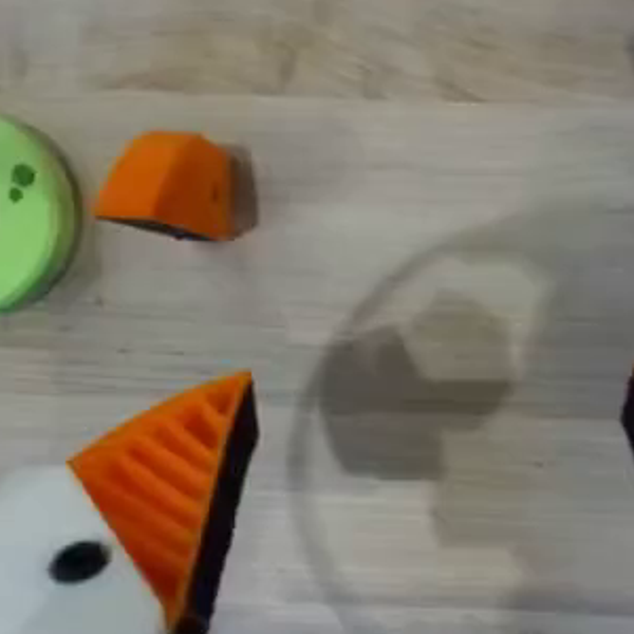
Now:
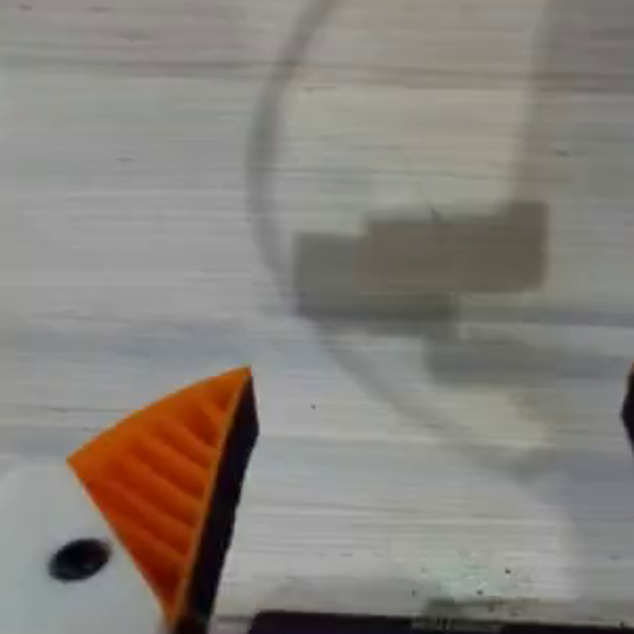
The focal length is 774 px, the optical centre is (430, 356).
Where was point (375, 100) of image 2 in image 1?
[387, 422]
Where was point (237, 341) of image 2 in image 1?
[257, 623]
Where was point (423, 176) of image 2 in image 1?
[425, 482]
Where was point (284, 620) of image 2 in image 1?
out of view
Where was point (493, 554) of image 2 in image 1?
out of view
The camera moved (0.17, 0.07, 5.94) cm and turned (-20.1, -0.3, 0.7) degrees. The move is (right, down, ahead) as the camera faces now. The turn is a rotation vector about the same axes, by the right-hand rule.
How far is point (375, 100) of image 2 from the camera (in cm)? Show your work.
Same point in image 1: (387, 422)
Lens distortion: small
With the camera's turn undone = (387, 422) rotated by (20.1, 0.3, -0.7) degrees = (389, 146)
Disparity in y = 146 - 100 = 46 px
Pixels from centre = 146 - 356 = -210 px
Depth = (focal length * move down - pixels from centre * move ahead) / disparity = (774 * 0.07 - (-210) * 5.94) / 46 = (54.18 - (-1247.4)) / 46 = 1301.58 / 46 = 28.3 cm
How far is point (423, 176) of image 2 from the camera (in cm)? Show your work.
Same point in image 1: (425, 482)
Lens distortion: small
With the camera's turn undone = (425, 482) rotated by (20.1, 0.3, -0.7) degrees = (429, 208)
Disparity in y = 208 - 176 = 32 px
Pixels from centre = 208 - 356 = -148 px
Depth = (focal length * move down - pixels from centre * move ahead) / disparity = (774 * 0.07 - (-148) * 5.94) / 32 = (54.18 - (-879.12)) / 32 = 933.3 / 32 = 29.2 cm
